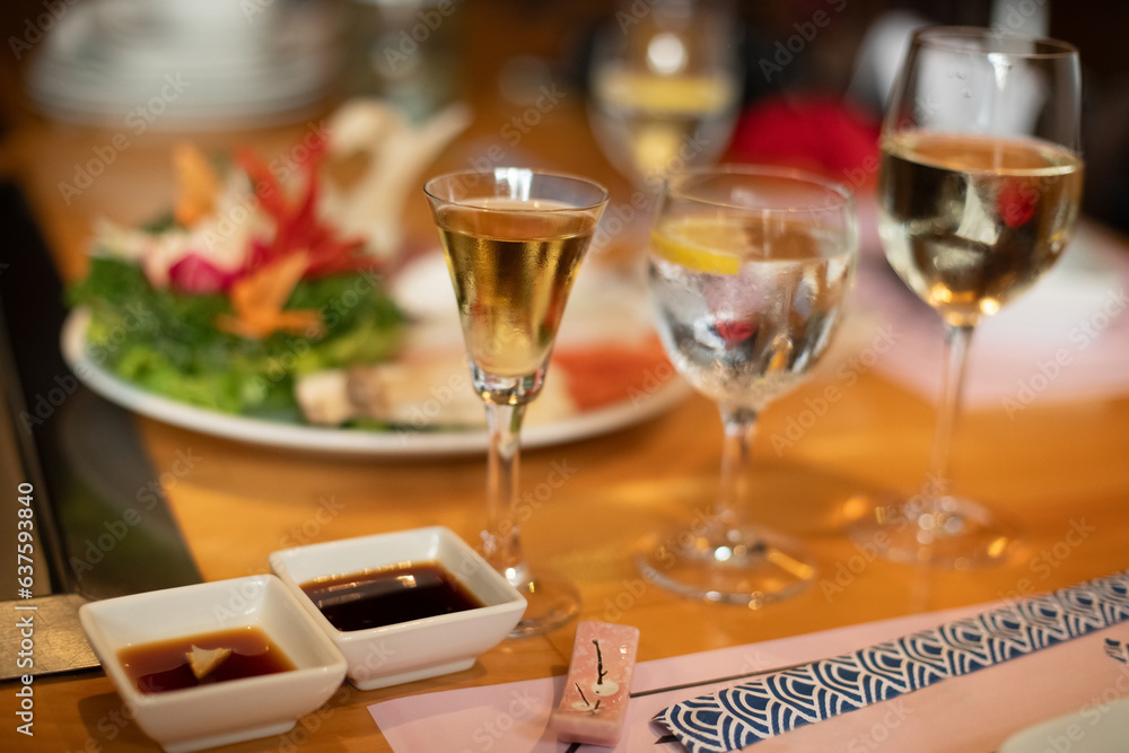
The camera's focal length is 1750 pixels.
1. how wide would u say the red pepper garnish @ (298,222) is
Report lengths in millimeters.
I'd put it at 75 mm.
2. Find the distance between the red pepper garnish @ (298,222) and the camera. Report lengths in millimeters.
The depth is 827 mm.
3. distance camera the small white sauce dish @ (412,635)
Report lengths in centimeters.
I'd estimate 57.4 cm.
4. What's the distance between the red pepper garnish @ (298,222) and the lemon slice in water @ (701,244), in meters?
0.255 m
